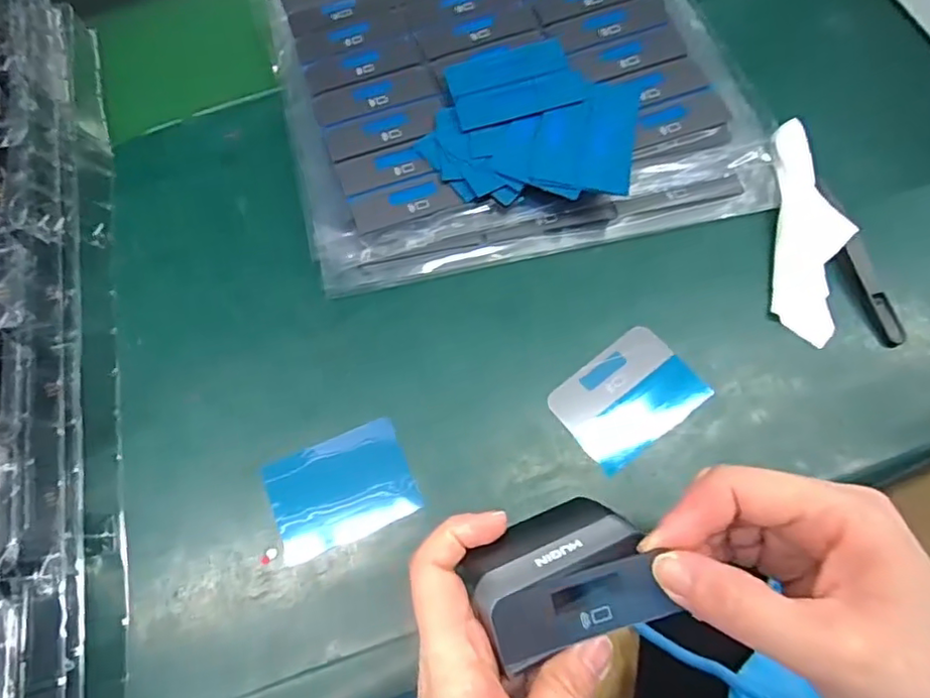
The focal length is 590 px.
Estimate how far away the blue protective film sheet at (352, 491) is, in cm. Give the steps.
Endpoints: (273, 518), (407, 463)
True size ≈ 7.3 cm
Apparent size = √((407 − 273)² + (518 − 463)²) = 145 px
Distance from the camera = focal length × true size / apparent size = 590 × 7.3 / 145 = 29.7 cm
